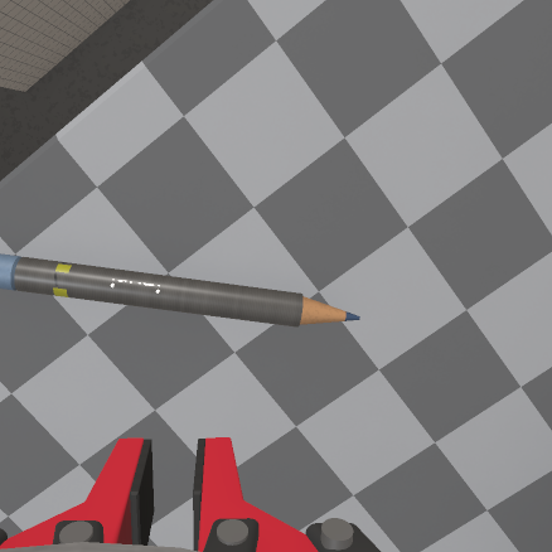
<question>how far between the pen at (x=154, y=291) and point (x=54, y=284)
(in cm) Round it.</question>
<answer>It comes to 3 centimetres.</answer>
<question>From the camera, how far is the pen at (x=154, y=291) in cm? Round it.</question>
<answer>14 centimetres or so.</answer>
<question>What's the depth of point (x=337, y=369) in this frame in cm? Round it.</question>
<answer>Maybe 16 centimetres.</answer>
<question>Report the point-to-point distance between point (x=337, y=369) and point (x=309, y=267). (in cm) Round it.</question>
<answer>~3 centimetres</answer>
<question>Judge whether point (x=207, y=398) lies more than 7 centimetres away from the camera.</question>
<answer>Yes.</answer>
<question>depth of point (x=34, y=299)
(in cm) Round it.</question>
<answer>15 centimetres.</answer>
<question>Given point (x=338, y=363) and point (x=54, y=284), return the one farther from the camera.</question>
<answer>Point (x=338, y=363) is further away.</answer>
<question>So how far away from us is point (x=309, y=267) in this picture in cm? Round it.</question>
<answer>About 15 centimetres from the camera.</answer>
